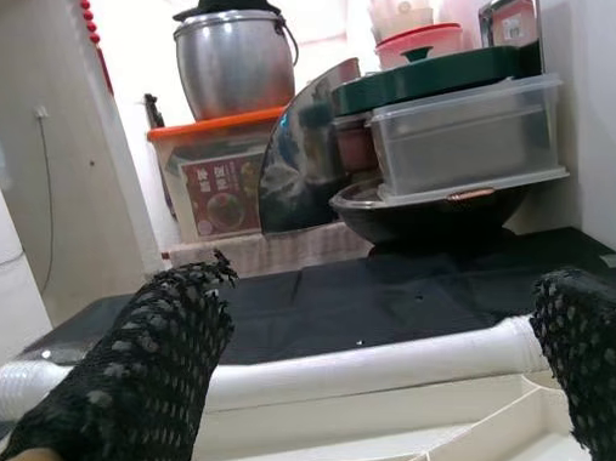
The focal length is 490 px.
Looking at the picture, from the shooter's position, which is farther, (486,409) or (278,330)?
(278,330)

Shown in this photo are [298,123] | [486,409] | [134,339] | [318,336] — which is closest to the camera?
[134,339]

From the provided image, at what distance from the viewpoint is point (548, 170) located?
67.3cm

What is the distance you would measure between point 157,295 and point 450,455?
0.251 meters

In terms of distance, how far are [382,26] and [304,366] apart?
3.915 ft

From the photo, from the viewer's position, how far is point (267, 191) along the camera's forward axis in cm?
110.0

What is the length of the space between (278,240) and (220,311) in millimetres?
1022

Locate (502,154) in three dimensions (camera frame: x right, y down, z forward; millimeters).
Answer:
(281, -109, 695)

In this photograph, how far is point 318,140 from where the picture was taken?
3.670ft

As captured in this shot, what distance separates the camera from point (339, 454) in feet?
1.010

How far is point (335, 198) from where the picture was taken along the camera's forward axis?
0.893 meters

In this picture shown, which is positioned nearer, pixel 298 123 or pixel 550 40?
pixel 550 40

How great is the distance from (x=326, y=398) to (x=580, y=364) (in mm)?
260

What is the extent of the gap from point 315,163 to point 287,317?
569 millimetres

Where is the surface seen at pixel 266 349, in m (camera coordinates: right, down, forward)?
(-0.043, 0.130, 0.530)

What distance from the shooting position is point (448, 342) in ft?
1.091

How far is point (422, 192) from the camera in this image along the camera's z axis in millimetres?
733

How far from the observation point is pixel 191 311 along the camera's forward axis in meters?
0.085

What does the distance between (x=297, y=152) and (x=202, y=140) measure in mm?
219

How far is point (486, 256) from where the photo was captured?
0.665m

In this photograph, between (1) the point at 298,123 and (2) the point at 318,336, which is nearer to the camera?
(2) the point at 318,336

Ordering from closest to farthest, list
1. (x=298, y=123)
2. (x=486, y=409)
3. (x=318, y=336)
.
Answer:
(x=486, y=409) < (x=318, y=336) < (x=298, y=123)

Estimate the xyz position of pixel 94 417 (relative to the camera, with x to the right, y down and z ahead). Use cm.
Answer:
(-2.6, 2.3, 6.1)
